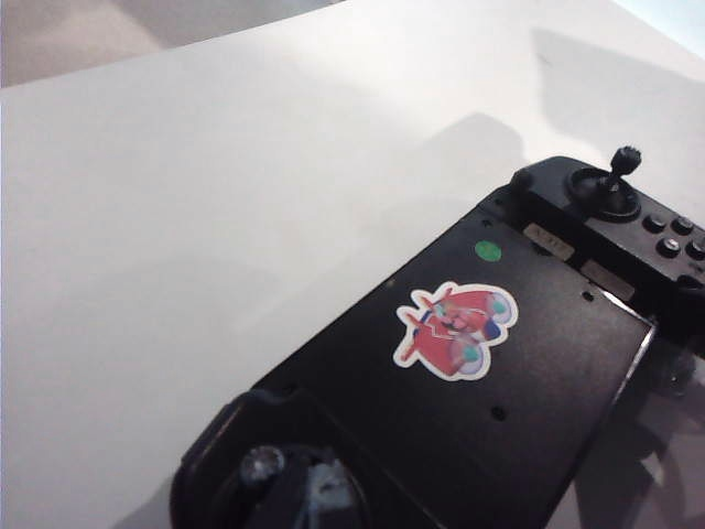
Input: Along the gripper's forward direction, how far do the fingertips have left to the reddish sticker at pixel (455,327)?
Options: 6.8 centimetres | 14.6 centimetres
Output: 6.8 centimetres
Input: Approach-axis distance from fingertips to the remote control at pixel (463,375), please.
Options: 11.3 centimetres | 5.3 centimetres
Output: 5.3 centimetres
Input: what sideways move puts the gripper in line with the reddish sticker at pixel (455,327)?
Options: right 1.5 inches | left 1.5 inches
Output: right 1.5 inches
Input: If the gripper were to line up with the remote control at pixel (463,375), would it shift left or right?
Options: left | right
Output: right
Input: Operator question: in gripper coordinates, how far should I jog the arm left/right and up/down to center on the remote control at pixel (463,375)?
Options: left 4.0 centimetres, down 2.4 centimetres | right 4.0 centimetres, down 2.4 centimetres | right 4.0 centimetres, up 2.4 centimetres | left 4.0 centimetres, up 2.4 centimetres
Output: right 4.0 centimetres, down 2.4 centimetres
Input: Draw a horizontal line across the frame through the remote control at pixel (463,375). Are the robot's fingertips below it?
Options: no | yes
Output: yes
